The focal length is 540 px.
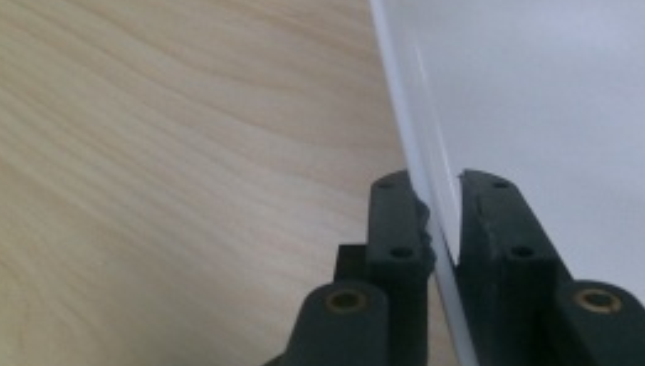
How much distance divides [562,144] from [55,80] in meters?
0.220

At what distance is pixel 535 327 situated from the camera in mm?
74

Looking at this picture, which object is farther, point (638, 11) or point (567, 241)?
point (638, 11)

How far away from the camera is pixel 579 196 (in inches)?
7.00

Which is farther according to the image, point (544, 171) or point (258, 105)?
point (258, 105)

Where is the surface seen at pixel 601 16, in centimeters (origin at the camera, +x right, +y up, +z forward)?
(11.5, 6.9, 20.9)

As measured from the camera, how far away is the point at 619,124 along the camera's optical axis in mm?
186

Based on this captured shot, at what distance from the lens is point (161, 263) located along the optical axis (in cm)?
20.2

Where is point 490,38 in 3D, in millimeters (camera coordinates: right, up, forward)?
(70, 60, 216)

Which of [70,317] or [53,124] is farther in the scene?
[53,124]

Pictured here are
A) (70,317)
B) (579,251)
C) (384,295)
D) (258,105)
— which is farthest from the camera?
(258,105)

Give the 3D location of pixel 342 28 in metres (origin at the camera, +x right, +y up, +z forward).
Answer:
(0.009, 0.068, 0.238)

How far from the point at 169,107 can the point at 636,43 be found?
193 millimetres

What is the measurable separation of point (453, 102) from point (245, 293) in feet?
0.345

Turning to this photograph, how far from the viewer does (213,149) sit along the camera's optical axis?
0.726 feet

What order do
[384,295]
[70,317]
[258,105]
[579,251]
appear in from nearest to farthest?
[384,295]
[579,251]
[70,317]
[258,105]

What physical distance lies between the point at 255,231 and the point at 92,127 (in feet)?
0.300

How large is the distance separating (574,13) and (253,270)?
0.542 ft

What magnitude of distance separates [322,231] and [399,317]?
0.384 feet

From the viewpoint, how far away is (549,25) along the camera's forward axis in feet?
0.696

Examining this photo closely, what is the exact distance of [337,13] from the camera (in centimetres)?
24.3

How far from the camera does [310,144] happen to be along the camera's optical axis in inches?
8.39

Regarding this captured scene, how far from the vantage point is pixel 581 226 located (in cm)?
17.3
